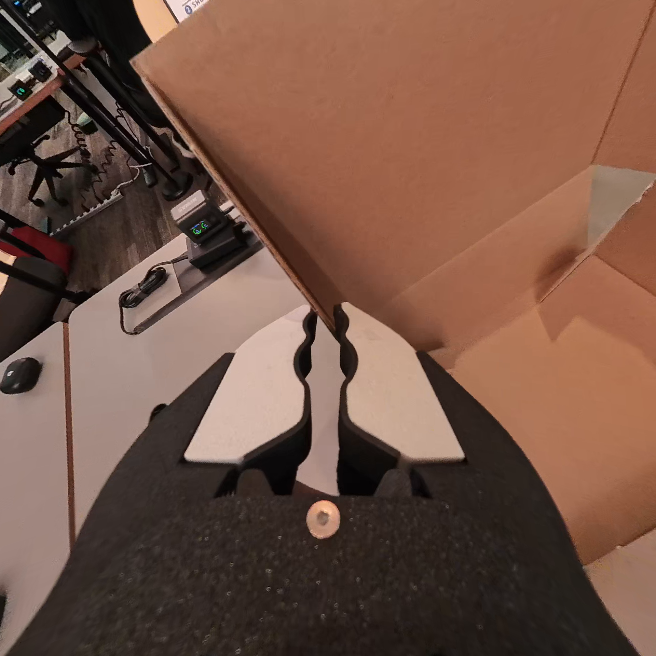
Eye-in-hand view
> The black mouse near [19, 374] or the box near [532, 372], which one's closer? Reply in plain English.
I'd say the box.
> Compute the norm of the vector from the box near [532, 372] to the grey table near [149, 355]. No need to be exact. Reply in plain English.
57 cm
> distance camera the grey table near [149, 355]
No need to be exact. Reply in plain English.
I'd estimate 49 cm.
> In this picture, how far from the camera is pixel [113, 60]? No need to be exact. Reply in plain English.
It's roughly 112 cm from the lens.
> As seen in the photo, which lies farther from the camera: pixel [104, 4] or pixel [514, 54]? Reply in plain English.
Pixel [104, 4], by depth.
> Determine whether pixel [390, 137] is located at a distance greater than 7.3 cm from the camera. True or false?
True
